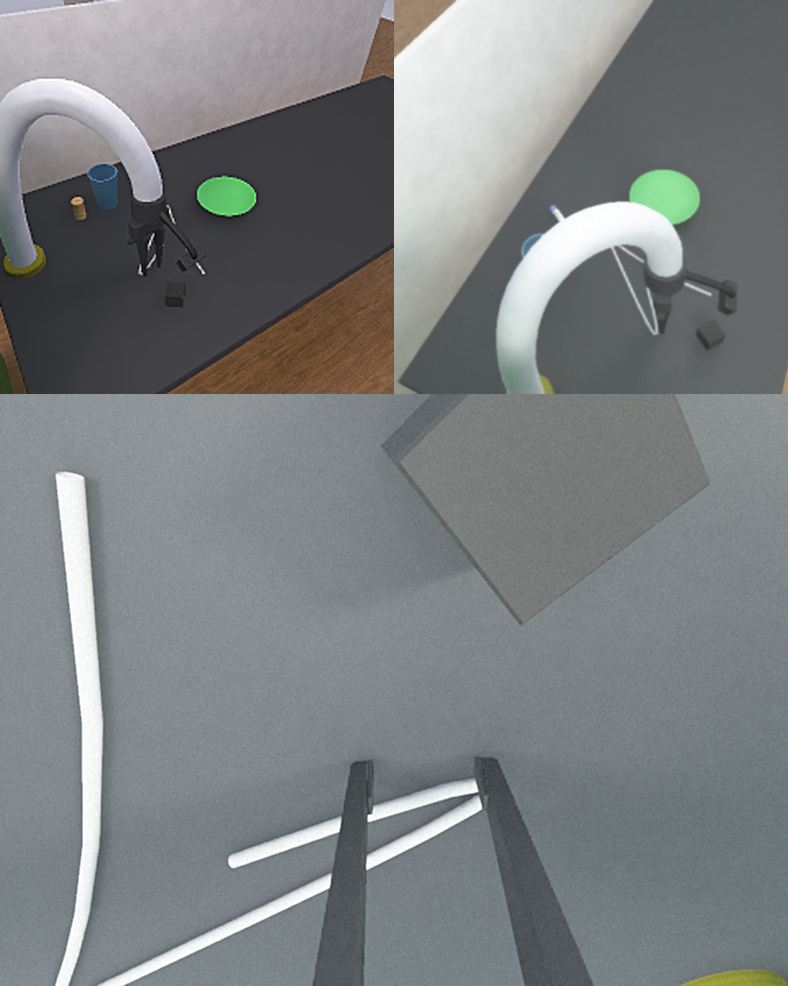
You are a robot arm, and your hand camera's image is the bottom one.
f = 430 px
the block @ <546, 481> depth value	0.068 metres
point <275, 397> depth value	0.090 metres
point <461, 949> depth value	0.218 metres
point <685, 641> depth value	0.130 metres
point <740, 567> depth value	0.119 metres
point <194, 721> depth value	0.132 metres
